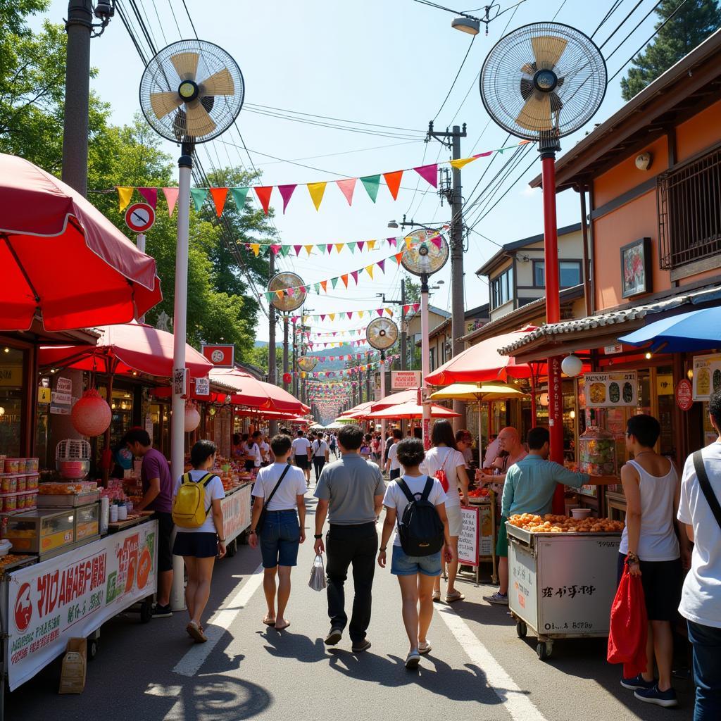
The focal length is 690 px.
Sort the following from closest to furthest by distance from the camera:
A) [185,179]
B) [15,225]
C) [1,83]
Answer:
[15,225], [185,179], [1,83]

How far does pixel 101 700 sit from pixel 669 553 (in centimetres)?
445

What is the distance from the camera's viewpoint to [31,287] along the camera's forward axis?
259 inches

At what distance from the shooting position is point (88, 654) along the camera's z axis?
20.0ft

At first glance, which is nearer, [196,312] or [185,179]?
[185,179]

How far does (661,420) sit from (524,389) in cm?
957

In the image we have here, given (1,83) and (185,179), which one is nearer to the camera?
(185,179)

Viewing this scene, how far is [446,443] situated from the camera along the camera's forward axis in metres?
8.71

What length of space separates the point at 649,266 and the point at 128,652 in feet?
25.7

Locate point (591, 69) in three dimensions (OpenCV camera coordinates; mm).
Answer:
(3013, -3793, 9000)

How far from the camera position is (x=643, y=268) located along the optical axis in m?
9.36

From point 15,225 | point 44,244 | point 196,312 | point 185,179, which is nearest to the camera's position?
point 15,225

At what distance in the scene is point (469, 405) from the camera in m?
27.1

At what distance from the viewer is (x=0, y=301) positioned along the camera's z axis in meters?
6.57

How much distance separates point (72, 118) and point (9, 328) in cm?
308

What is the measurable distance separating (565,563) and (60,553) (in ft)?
14.4

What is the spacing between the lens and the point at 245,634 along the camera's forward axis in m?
6.92

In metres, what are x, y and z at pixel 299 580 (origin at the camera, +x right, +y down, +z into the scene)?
(-0.87, 3.14, 9.85)

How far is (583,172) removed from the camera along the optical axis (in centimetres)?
1092

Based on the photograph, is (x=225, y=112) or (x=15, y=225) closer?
(x=15, y=225)

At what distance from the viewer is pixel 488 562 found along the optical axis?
10227 millimetres

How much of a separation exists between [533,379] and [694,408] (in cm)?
403

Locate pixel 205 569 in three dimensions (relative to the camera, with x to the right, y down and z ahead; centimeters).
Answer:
(-150, 203, 669)
